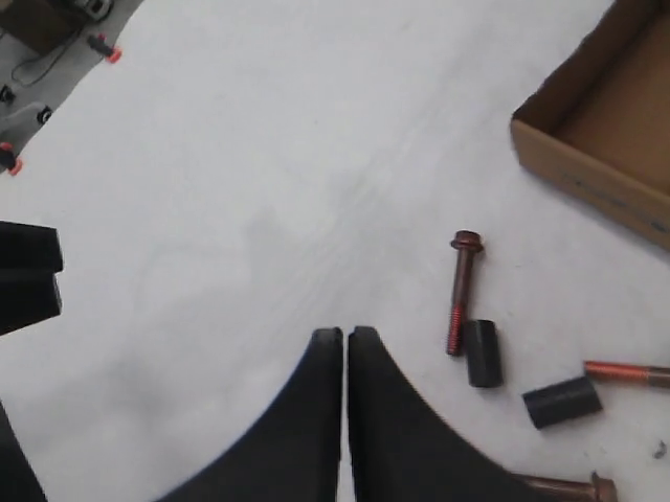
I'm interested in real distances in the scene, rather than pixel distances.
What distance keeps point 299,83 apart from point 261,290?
17.4cm

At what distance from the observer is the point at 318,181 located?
371 mm

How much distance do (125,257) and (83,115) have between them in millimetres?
187

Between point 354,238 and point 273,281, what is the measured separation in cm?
6.4

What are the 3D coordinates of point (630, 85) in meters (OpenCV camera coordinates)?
(0.170, -0.084, 0.304)

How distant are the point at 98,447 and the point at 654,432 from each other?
1.110 feet

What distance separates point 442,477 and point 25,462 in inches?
16.55

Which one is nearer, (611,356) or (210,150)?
(611,356)

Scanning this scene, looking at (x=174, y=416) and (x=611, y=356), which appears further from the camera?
(x=174, y=416)

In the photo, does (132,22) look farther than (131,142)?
Yes

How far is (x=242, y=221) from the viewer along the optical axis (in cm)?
38.5

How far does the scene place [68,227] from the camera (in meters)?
0.46

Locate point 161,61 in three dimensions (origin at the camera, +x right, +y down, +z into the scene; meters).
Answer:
(-0.173, -0.162, 0.501)

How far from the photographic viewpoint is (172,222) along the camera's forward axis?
41.3 cm

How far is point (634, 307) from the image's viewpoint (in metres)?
0.26

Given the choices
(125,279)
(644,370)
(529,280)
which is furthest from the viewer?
(125,279)

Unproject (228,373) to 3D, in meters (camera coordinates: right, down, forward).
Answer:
(-0.073, 0.096, 0.339)

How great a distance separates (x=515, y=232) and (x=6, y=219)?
47.0 centimetres

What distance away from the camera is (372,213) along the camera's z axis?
1.125ft

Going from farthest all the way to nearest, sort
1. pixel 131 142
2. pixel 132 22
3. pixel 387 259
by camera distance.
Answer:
1. pixel 132 22
2. pixel 131 142
3. pixel 387 259

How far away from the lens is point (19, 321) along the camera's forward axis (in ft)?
0.54

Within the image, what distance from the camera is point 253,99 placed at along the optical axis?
1.415 feet

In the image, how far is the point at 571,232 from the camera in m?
0.29
